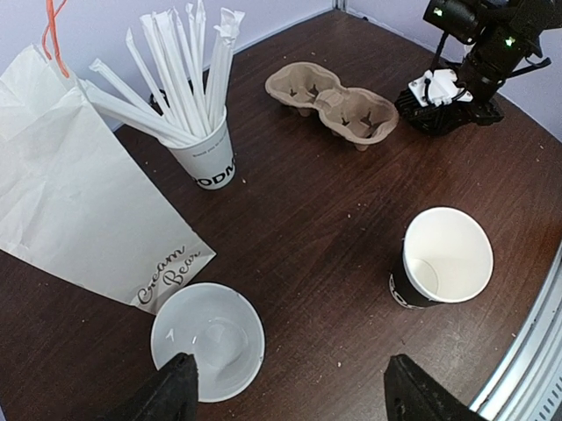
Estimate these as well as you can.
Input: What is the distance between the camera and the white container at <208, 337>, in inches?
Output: 11.8
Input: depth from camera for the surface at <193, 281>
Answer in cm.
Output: 34.7
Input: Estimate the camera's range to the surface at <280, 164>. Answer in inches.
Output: 16.4
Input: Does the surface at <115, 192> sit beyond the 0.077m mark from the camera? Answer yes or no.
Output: yes
